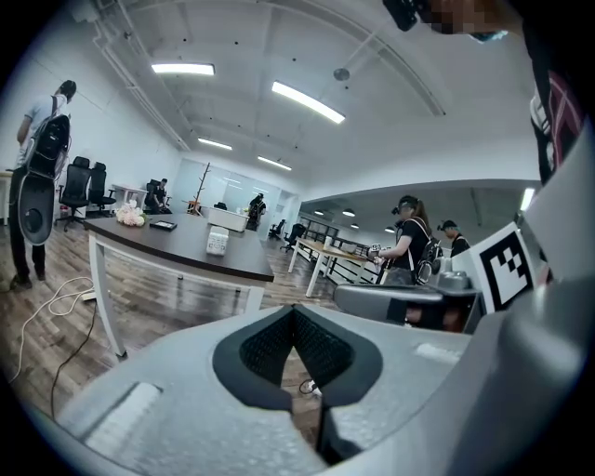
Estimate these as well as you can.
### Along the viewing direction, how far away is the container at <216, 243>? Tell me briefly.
Roughly 0.48 meters.

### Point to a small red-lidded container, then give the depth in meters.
I don't see the small red-lidded container anywhere in the frame.

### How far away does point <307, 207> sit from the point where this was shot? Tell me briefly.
Close to 5.64 meters.

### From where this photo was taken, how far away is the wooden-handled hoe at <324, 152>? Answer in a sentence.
There isn't a wooden-handled hoe in this view.

